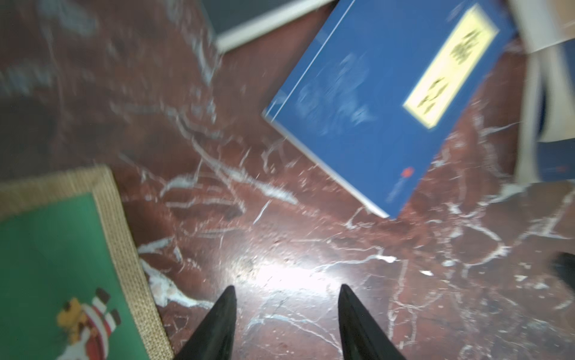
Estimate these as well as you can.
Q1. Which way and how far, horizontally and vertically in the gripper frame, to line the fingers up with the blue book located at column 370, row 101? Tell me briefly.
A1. Move 6.6 cm right and 6.7 cm up.

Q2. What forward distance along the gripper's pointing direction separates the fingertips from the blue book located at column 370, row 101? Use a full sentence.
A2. Moving straight along its axis, the tool tip reaches the level of the blue book located at column 370, row 101 after 10.6 cm.

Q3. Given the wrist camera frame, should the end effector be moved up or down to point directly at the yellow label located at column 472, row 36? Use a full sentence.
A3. To line up on the yellow label, the camera view shows the gripper should go up.

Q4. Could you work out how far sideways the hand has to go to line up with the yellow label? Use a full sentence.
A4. The left-right offset of the yellow label with respect to the end effector is 15.6 cm right.

